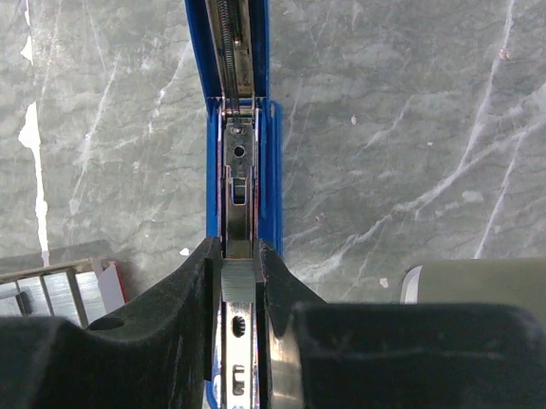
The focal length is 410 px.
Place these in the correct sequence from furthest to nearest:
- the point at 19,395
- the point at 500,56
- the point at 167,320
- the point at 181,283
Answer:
1. the point at 500,56
2. the point at 181,283
3. the point at 167,320
4. the point at 19,395

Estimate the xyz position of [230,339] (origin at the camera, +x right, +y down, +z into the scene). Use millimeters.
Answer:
(-17, 53, 161)

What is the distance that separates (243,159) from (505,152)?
116mm

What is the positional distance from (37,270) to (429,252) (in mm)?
185

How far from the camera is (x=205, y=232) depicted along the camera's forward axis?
192 millimetres

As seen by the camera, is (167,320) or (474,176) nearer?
(167,320)

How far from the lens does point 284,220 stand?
0.190 metres

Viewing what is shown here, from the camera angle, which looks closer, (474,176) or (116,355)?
(116,355)

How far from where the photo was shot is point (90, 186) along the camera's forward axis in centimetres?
19.0

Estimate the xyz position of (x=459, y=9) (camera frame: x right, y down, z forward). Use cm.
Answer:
(7.8, -8.3, 17.5)

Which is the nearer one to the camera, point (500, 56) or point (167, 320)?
point (167, 320)

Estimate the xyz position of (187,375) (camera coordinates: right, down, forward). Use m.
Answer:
(-0.016, 0.031, 0.075)

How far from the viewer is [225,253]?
0.525ft

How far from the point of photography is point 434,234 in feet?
0.620

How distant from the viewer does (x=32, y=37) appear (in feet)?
0.594

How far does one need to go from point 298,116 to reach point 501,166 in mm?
92

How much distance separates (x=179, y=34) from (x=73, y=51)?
0.164 ft

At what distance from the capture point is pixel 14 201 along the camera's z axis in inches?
7.58

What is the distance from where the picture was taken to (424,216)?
188 mm

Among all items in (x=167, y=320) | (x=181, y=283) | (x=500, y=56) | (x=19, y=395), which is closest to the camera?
(x=19, y=395)

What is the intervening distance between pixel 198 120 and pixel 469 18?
0.406 ft

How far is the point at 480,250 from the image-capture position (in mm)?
189

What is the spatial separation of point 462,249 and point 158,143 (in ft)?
0.480
